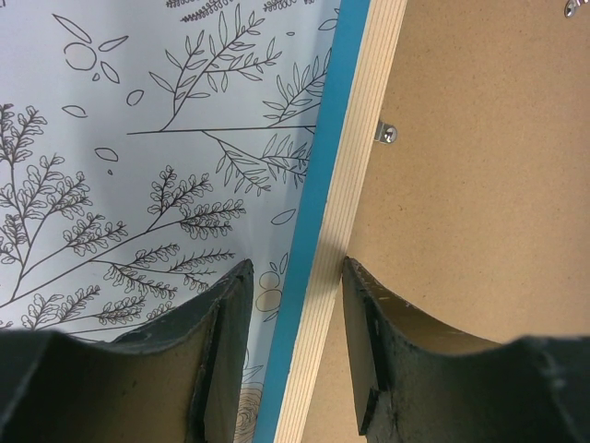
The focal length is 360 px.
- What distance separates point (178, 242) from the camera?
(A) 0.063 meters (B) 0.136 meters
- (B)
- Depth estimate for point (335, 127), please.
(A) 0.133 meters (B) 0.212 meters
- (A)
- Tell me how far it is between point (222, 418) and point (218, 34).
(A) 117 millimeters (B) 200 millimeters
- (A)
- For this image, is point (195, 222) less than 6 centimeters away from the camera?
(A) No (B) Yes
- (A)
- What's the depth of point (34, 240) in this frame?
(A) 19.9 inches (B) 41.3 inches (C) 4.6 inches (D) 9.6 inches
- (C)
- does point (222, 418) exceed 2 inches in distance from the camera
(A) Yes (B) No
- (A)
